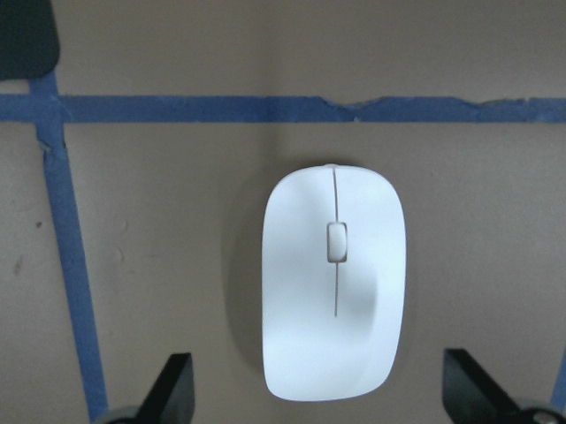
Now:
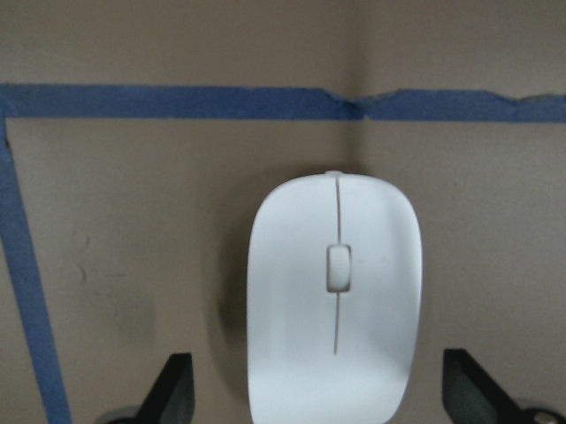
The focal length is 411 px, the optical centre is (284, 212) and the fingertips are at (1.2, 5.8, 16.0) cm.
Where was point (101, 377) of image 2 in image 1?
[133, 349]
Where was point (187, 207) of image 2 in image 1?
[210, 196]
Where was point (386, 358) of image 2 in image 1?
[378, 324]
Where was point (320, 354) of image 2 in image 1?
[323, 319]
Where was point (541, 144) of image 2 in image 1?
[501, 140]
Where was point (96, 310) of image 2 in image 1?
[132, 286]
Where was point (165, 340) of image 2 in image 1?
[190, 314]
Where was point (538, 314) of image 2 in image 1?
[510, 288]
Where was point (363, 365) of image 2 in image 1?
[359, 330]
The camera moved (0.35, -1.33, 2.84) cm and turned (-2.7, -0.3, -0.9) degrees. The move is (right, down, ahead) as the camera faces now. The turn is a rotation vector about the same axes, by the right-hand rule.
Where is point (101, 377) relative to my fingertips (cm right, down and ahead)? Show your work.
Same point in image 1: (133, 349)
Lens distortion: small
With the camera's turn undone = (133, 349) rotated by (2.7, 0.3, 0.9) degrees = (136, 325)
Disparity in y = 325 - 377 = -52 px
Pixels from centre = 325 - 212 = 113 px
Depth = (focal length · move down - pixels from centre · move ahead) / disparity = (411 · (-1.33) - 113 · 2.84) / (-52) = (-546.63 - 320.92) / (-52) = -867.55 / (-52) = 16.7 cm
Right of the camera = (x - centre x) · depth / focal length = (101 - 284) · 16.7 / 411 = -7.4 cm
Down from the camera = (y - centre y) · depth / focal length = (377 - 212) · 16.7 / 411 = 6.7 cm
Offset = (right, down, depth) - fingertips = (-7.4, 6.7, 16.7) - (1.2, 5.8, 16.0) = (-8.6, 0.9, 0.7) cm
Would the fingertips close on that exact spot? no
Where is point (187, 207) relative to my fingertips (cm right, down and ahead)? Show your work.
Same point in image 1: (210, 196)
Lens distortion: small
With the camera's turn undone = (210, 196) rotated by (2.7, 0.3, 0.9) degrees = (212, 175)
Disparity in y = 175 - 207 = -32 px
Pixels from centre = 175 - 212 = -37 px
Depth = (focal length · move down - pixels from centre · move ahead) / disparity = (411 · (-1.33) - (-37) · 2.84) / (-32) = (-546.63 - (-105.08)) / (-32) = -441.55 / (-32) = 13.8 cm
Right of the camera = (x - centre x) · depth / focal length = (187 - 284) · 13.8 / 411 = -3.3 cm
Down from the camera = (y - centre y) · depth / focal length = (207 - 212) · 13.8 / 411 = -0.2 cm
Offset = (right, down, depth) - fingertips = (-3.3, -0.2, 13.8) - (1.2, 5.8, 16.0) = (-4.5, -6.0, -2.2) cm
Would the fingertips close on that exact spot? no
